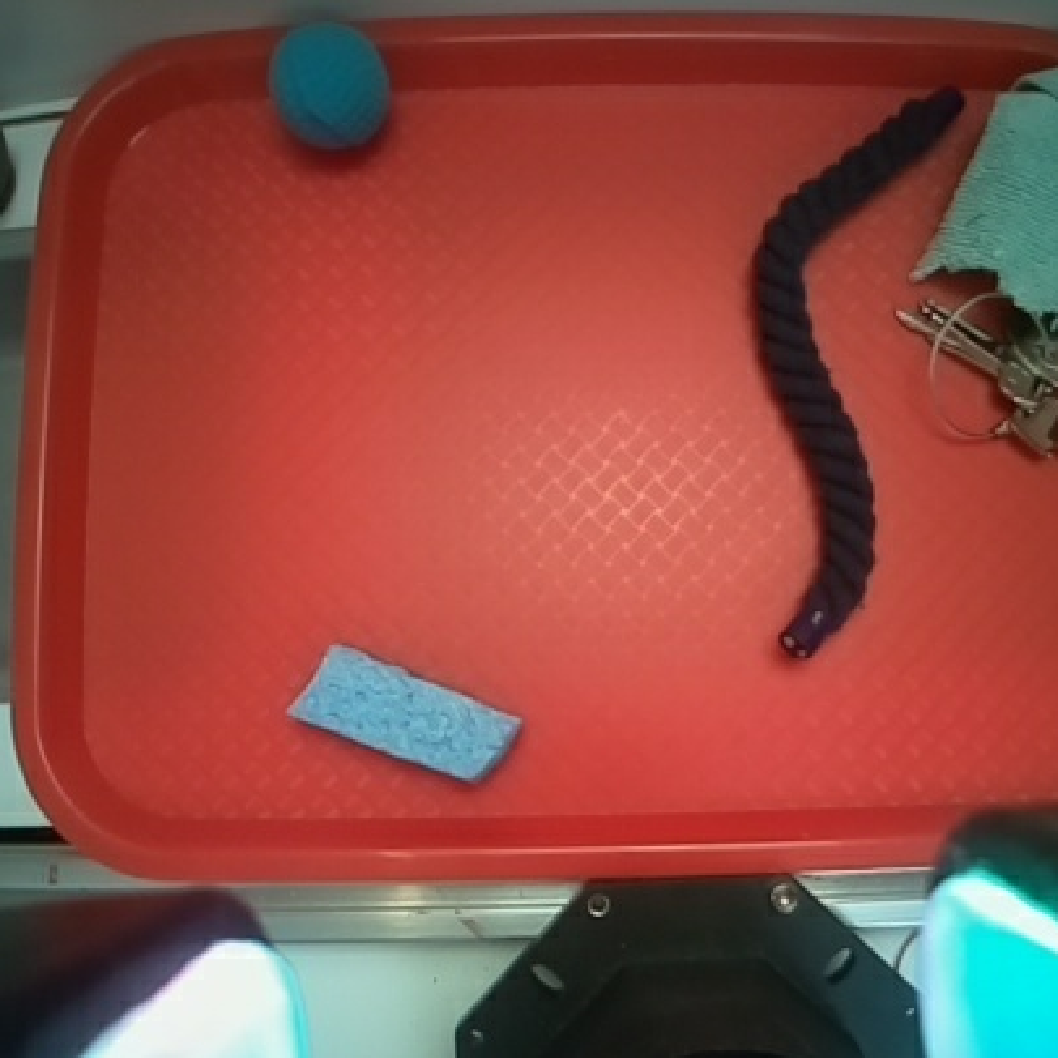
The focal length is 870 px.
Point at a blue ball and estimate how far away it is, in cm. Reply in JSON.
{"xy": [327, 84], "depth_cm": 28.2}
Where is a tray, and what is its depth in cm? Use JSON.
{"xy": [609, 387], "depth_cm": 30.7}
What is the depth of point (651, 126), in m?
0.316
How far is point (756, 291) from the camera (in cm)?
31.1
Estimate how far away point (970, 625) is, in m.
0.304
